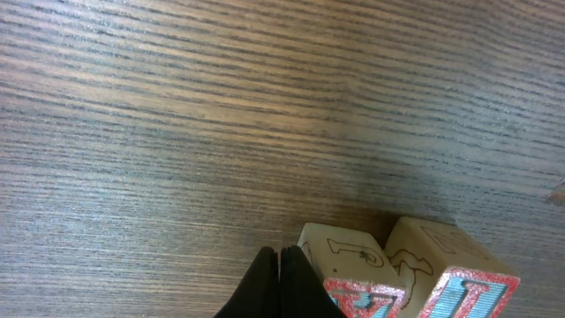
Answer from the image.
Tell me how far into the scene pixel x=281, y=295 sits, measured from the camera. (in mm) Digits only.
71
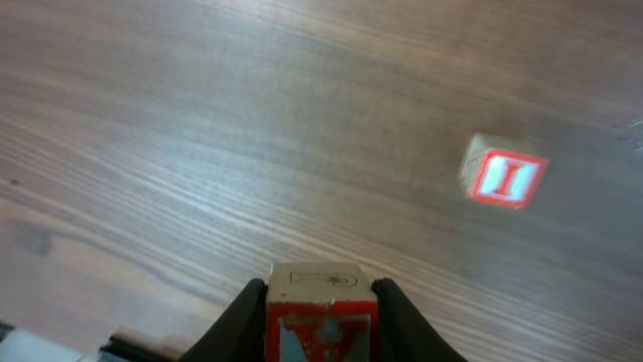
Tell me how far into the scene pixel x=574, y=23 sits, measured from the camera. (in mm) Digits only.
162
